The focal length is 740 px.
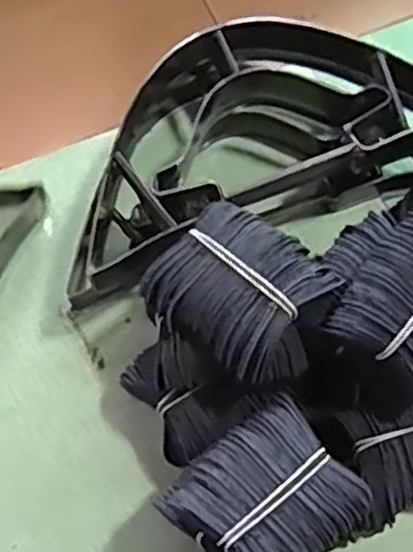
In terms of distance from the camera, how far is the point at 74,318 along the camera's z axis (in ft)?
1.717

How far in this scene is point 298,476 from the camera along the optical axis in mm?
369

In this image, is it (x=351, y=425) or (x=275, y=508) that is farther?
(x=351, y=425)

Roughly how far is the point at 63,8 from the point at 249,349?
1302 millimetres

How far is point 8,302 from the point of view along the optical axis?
20.75 inches

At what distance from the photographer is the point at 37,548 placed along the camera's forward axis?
47.2 centimetres

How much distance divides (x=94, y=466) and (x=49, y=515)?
42 millimetres

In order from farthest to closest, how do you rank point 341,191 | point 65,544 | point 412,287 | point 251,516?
point 341,191
point 65,544
point 412,287
point 251,516

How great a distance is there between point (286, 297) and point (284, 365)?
0.155 feet

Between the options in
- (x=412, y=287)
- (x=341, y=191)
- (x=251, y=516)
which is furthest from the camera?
(x=341, y=191)

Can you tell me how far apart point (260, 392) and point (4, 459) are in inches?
7.07

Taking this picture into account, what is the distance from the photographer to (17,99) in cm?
155.8

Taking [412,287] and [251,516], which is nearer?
[251,516]

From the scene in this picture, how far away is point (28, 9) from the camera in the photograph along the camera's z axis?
60.48 inches

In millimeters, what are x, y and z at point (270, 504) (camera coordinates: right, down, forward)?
(32, 116, 364)

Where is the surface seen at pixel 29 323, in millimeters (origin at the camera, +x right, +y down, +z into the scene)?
(-122, 34, 520)

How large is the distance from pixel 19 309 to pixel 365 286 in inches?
9.84

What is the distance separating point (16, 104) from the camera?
1.561 meters

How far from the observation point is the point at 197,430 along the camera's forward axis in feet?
1.443

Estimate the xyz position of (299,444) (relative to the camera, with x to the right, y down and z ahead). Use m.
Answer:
(0.048, 0.088, 0.378)

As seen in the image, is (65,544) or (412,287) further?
(65,544)

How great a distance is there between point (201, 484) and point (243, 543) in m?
0.037

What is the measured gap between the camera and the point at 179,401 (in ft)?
1.456
